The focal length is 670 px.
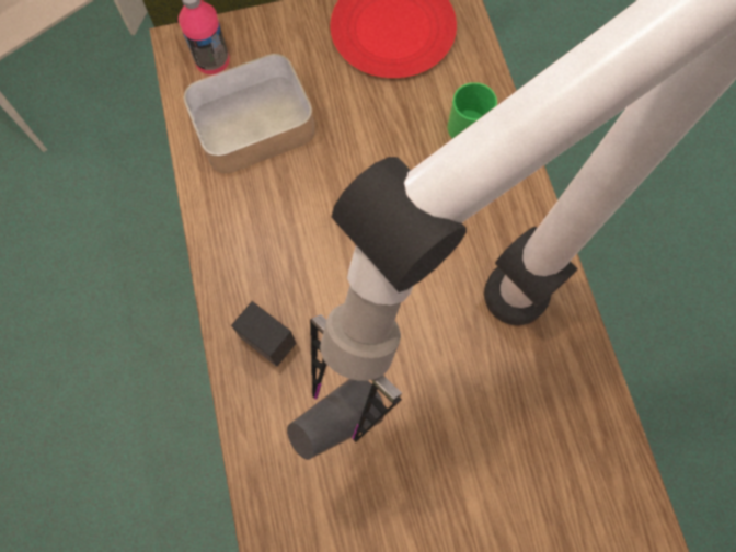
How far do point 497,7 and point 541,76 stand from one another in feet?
6.403

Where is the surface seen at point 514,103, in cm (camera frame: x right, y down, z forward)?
(11.7, -13.8, 54.3)

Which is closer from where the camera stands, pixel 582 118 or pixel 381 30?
pixel 582 118

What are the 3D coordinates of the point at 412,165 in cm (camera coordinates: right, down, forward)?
(8.2, -20.4, 124.7)

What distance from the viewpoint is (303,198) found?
1.225 metres

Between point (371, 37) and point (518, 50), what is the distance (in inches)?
42.69

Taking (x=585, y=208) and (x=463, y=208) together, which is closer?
(x=463, y=208)

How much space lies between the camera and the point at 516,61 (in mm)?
2244

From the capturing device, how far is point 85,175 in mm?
2109

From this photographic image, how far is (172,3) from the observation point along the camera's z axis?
4.710 ft

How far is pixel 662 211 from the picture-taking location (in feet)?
6.790

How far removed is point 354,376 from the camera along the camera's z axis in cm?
68.0

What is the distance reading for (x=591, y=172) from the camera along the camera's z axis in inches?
30.67

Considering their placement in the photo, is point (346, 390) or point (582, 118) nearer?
point (582, 118)

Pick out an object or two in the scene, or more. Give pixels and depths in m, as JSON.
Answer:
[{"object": "bin", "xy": [250, 113], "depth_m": 1.279}, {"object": "box", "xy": [264, 333], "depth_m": 1.055}, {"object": "bottle", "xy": [204, 36], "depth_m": 1.206}, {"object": "plate", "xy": [393, 34], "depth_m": 1.336}]

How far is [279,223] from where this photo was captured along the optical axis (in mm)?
1209

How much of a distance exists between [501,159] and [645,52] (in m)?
0.129

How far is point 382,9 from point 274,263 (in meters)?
0.577
